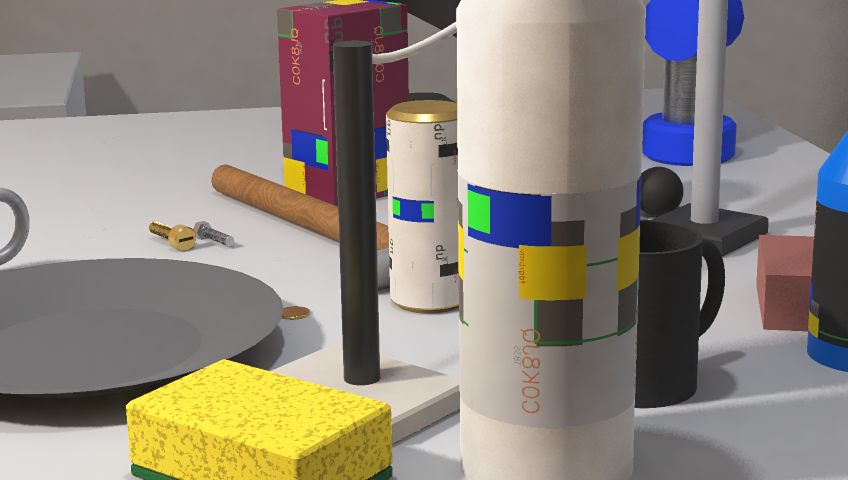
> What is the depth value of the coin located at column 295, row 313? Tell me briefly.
98.1 cm from the camera.
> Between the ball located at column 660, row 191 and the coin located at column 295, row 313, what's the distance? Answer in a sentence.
It's about 34.4 cm.
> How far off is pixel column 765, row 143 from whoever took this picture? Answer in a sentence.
Pixel column 765, row 143 sits about 143.4 cm away.
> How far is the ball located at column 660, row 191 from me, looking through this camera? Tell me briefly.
Somewhere near 117.4 cm.
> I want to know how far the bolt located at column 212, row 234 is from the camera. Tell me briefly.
Estimated at 113.8 cm.
